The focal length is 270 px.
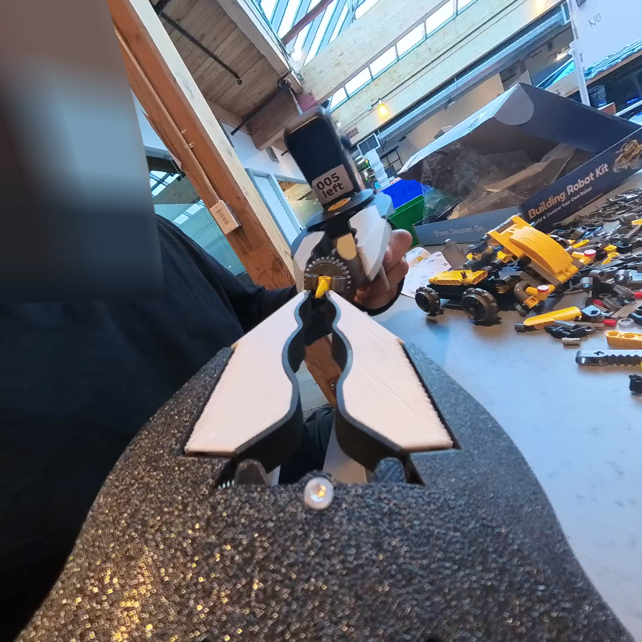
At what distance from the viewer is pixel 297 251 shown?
24.0 cm

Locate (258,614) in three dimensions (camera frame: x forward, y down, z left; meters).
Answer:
(0.038, 0.042, 0.009)

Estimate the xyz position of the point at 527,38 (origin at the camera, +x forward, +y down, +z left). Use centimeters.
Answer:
(481.0, -504.3, -369.3)

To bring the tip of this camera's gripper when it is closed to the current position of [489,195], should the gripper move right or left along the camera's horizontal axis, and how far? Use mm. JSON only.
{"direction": "right", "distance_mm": 286}

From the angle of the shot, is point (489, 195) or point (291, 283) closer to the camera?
point (489, 195)

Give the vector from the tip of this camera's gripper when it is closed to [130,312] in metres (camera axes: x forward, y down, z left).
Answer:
(0.112, 0.006, 0.187)

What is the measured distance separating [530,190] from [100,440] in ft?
2.020

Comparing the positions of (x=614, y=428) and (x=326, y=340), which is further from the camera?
(x=326, y=340)

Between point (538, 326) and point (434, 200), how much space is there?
19.37 inches

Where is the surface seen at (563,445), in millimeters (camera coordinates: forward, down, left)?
(150, 70, -135)

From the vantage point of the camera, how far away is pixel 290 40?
3.901m

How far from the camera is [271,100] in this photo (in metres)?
4.503

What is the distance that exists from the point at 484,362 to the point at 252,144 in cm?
579.5

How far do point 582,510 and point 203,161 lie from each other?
1303mm

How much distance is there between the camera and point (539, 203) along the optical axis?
0.396 metres

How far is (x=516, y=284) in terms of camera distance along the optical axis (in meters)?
0.266

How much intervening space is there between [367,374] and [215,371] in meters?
0.048

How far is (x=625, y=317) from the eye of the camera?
19.9 centimetres

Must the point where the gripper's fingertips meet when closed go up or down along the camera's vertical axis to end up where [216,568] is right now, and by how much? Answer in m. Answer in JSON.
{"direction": "down", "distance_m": 0.053}

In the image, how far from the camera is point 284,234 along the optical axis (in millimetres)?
4955

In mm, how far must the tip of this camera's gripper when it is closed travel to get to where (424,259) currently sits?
471

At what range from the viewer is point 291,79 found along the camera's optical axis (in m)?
4.088

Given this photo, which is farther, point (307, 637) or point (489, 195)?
point (489, 195)

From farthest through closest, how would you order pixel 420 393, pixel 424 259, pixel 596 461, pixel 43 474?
pixel 424 259
pixel 43 474
pixel 596 461
pixel 420 393

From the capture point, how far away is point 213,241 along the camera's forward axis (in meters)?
4.092

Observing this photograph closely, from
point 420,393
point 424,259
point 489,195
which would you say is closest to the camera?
point 420,393

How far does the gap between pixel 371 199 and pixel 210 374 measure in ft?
0.771
